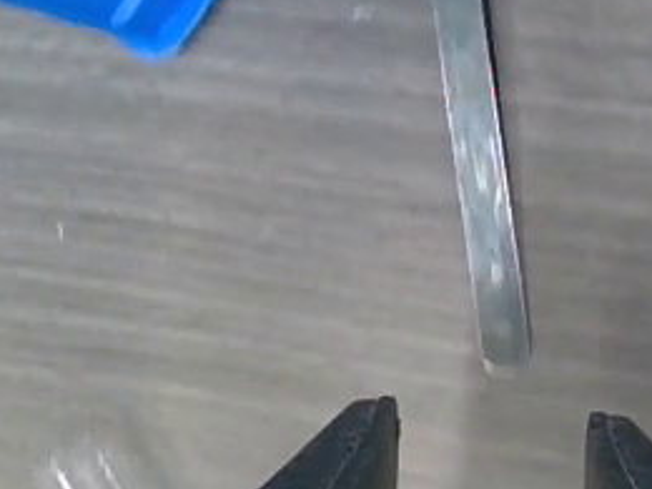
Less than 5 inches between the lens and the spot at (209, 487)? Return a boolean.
False
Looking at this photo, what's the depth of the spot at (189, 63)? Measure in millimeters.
223 millimeters
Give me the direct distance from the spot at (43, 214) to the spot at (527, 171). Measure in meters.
0.103 meters
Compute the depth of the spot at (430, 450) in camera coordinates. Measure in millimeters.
201 millimeters
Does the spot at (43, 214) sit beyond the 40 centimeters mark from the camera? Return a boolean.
False
